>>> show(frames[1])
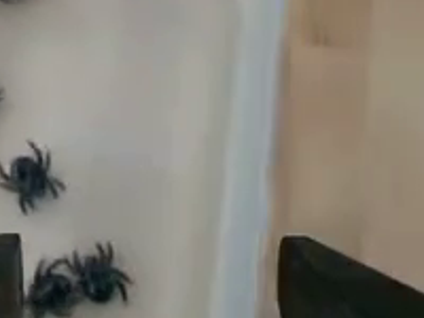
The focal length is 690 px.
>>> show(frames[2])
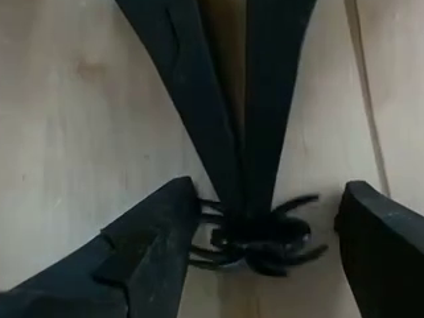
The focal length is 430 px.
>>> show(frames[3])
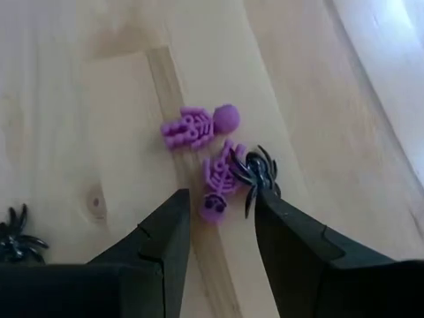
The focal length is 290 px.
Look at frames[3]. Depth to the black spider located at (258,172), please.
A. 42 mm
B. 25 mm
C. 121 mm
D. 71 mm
C. 121 mm
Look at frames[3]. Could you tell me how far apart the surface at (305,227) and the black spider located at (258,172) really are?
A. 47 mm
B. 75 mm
A. 47 mm
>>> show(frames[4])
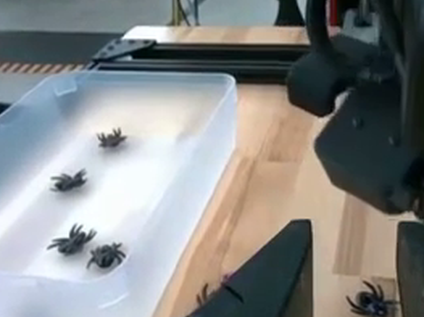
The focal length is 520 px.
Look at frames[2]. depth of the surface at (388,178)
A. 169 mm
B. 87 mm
B. 87 mm
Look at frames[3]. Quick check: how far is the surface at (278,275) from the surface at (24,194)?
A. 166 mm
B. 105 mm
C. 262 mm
B. 105 mm
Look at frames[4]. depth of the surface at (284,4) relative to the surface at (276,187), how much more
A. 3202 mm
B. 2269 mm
B. 2269 mm
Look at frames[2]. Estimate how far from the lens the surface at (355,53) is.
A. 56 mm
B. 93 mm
B. 93 mm
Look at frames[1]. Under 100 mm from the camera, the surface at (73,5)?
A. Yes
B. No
B. No
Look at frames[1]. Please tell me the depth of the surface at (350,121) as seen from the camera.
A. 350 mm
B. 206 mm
A. 350 mm
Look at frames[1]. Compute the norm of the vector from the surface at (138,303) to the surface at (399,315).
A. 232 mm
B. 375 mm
A. 232 mm
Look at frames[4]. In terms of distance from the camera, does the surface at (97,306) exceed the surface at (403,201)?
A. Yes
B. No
A. Yes
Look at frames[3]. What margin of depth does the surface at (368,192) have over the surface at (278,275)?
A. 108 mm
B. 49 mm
B. 49 mm
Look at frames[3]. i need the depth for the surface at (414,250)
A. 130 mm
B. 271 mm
A. 130 mm
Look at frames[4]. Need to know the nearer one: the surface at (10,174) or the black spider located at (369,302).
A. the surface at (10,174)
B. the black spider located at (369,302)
B. the black spider located at (369,302)
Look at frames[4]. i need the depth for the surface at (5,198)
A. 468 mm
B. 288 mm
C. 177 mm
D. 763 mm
A. 468 mm
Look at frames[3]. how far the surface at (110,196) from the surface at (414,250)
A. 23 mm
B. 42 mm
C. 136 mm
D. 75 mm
C. 136 mm
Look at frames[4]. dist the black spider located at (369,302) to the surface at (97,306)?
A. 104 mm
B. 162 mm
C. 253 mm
B. 162 mm
